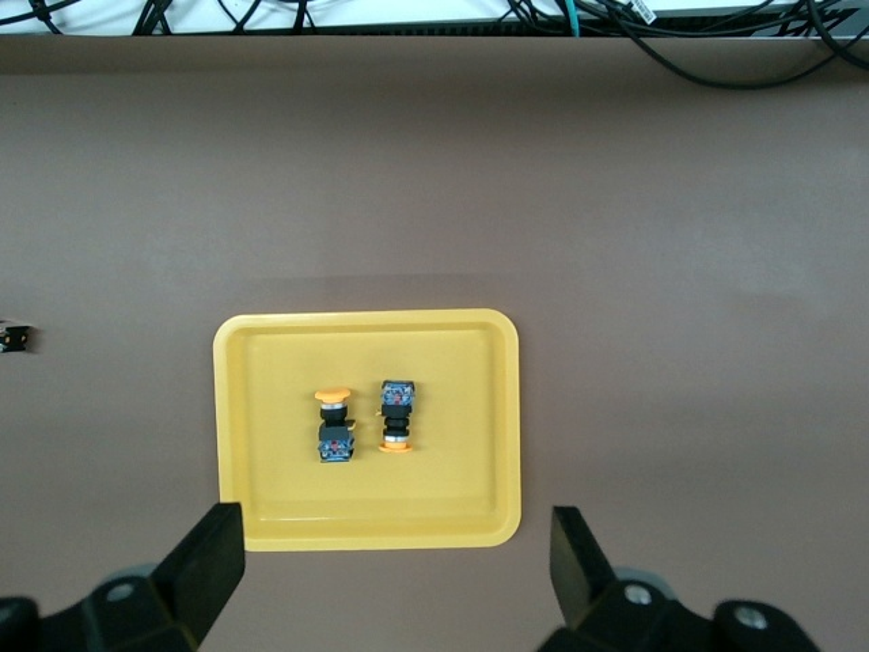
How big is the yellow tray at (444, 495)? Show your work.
Real size ≈ 33.3 cm
Opposite edges: (217, 433), (519, 426)
Apparent size = sqrt((519 - 217)^2 + (433 - 426)^2) = 302 px
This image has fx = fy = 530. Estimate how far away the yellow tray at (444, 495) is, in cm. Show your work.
Depth = focal length * real size / apparent size = 530 * 33.3 / 302 = 58.4 cm
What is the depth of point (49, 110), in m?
0.595
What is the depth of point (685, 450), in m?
0.604
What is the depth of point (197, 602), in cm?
12.0
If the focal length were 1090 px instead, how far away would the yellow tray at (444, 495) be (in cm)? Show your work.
Depth = focal length * real size / apparent size = 1090 * 33.3 / 302 = 120.2 cm
